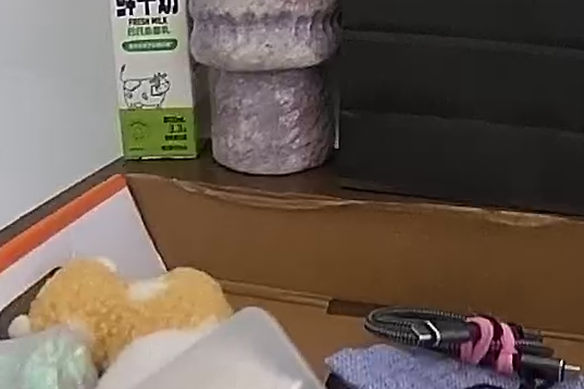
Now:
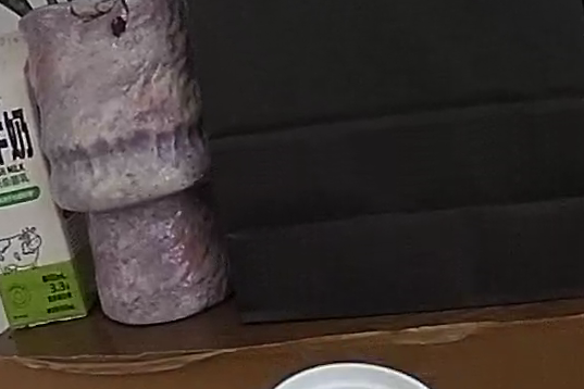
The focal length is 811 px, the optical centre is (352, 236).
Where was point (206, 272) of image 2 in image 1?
[312, 138]
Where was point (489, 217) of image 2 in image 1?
[563, 141]
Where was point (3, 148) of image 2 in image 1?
[151, 1]
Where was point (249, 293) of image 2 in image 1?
[349, 163]
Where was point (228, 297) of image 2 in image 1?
[327, 162]
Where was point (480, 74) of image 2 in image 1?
[579, 24]
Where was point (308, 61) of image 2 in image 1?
out of view
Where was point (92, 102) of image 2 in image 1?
out of view
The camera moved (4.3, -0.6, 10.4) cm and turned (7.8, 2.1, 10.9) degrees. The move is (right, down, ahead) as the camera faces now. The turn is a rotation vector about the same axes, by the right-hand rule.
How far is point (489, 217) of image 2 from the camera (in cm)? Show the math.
In image 1: (563, 141)
Lens distortion: too large to triangulate
Depth ≈ 50.2 cm
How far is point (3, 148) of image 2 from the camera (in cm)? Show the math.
In image 1: (151, 1)
Lens distortion: too large to triangulate
Depth ≈ 59.0 cm
